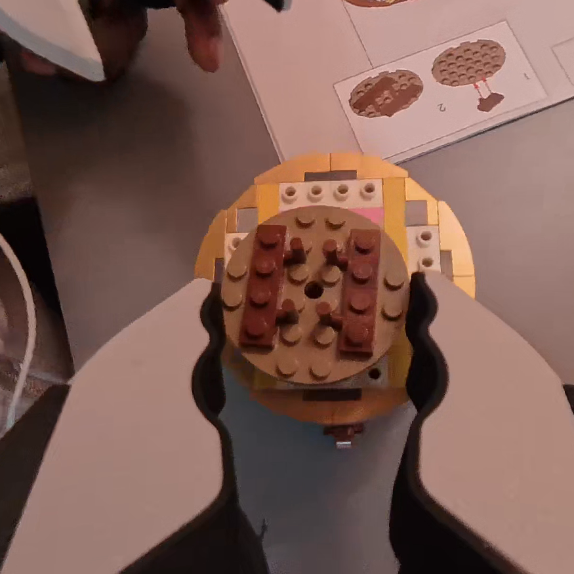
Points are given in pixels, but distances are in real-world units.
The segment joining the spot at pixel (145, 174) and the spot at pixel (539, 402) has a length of 0.209 m.
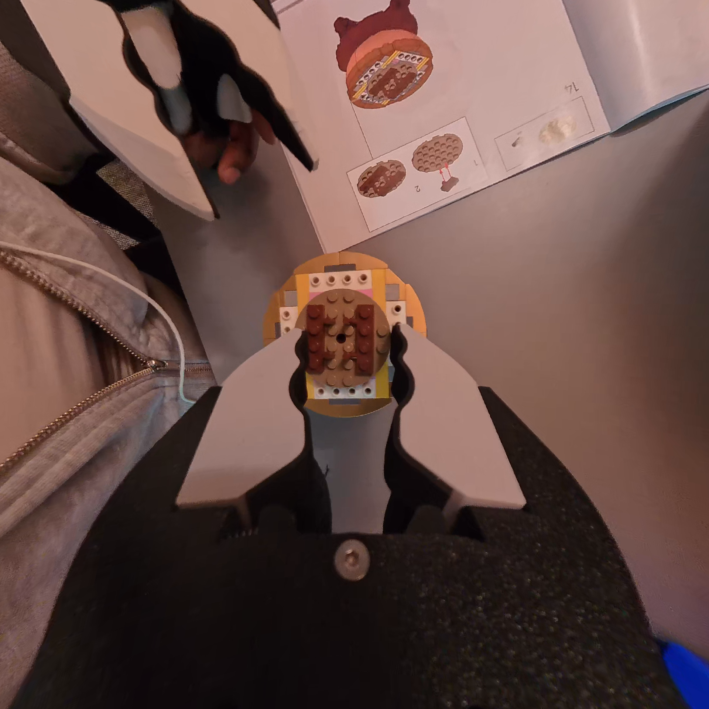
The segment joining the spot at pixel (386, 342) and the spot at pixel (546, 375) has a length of 0.129 m.
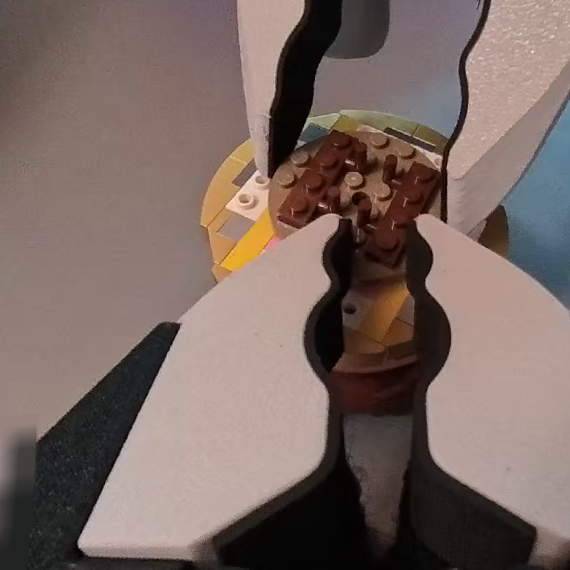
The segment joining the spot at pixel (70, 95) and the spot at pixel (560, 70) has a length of 0.227 m.
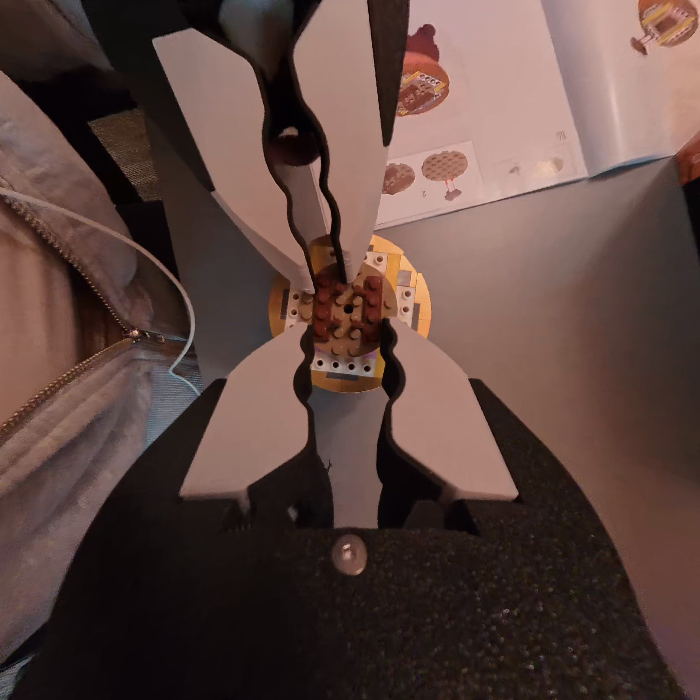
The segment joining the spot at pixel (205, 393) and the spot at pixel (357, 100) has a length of 0.109 m.
